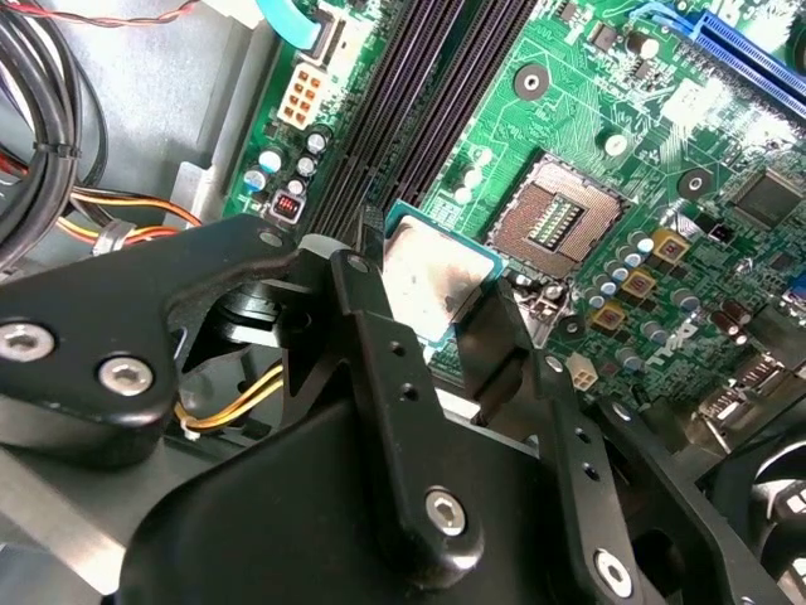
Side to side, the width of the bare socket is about 3.9 cm.
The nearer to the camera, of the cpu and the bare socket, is the cpu.
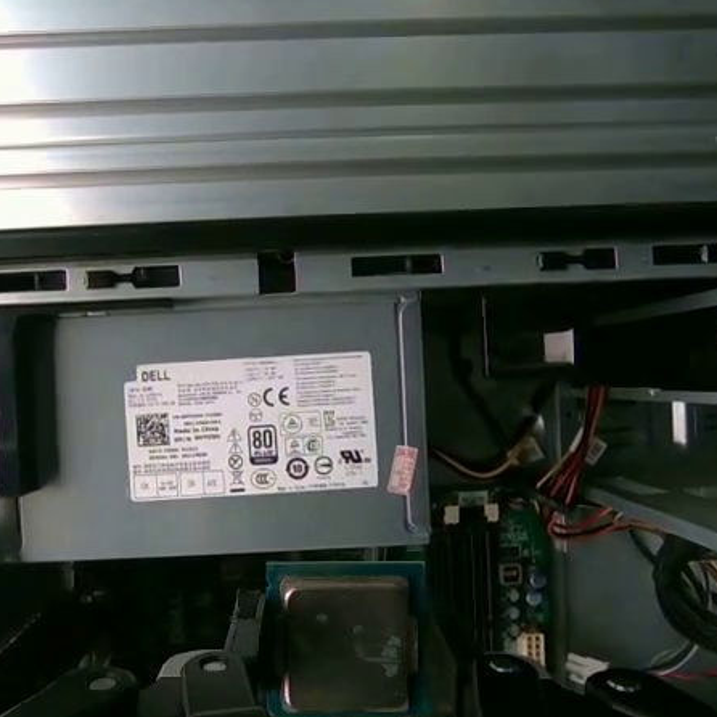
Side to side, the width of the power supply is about 7.7 cm.
